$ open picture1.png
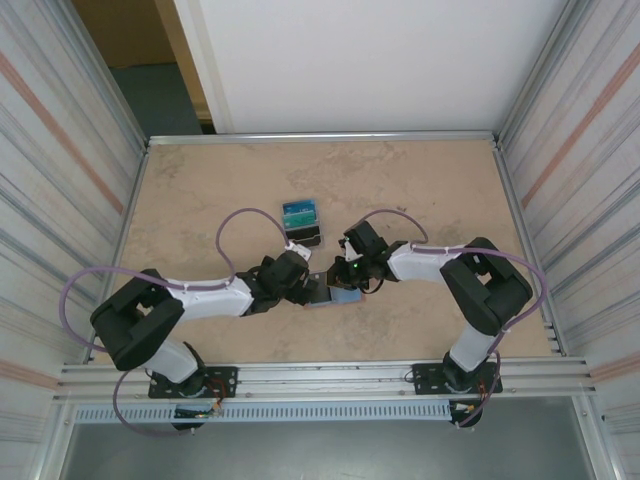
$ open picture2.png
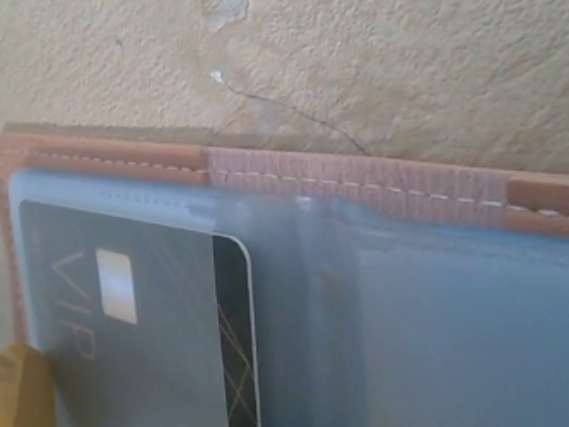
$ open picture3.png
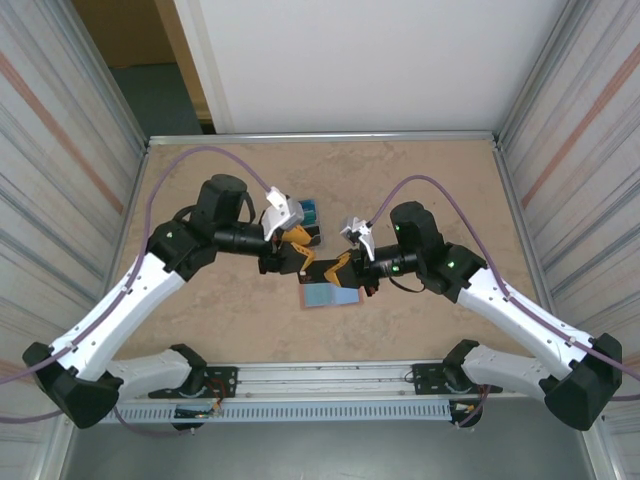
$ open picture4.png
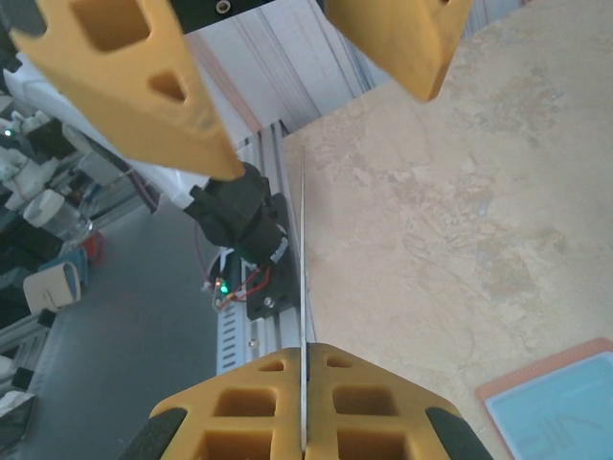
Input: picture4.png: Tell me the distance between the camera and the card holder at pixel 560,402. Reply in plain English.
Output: 26.4 cm.
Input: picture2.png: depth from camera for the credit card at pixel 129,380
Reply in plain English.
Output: I'd estimate 10.8 cm.
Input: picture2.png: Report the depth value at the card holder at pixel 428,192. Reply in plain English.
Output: Around 7.8 cm.
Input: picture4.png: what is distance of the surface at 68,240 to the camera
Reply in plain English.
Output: Somewhere near 84.2 cm.
